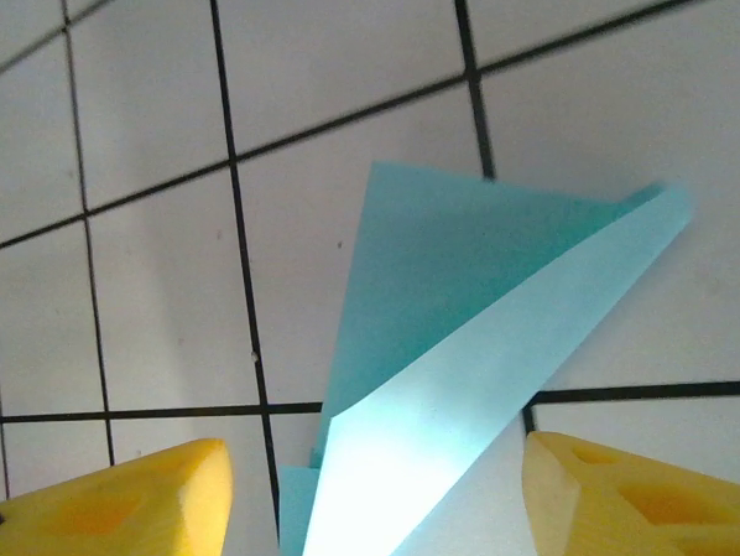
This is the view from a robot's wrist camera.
* **distance from camera to pixel (276,452):** 19 cm.
* **closest between the paper located at (464,301) and pixel (232,398):** The paper located at (464,301).
* **viewer distance to pixel (118,331):** 23 cm.
* **estimated 3D distance, the paper located at (464,301) to pixel (499,140):** 5 cm.
* **depth of pixel (281,56):** 19 cm.
* **camera-to-pixel (653,73) distance:** 13 cm.
* **pixel (260,503) to pixel (281,56) dist:** 17 cm.
* **foreground pick, pixel (260,503) vs pixel (499,140):** Pixel (499,140).
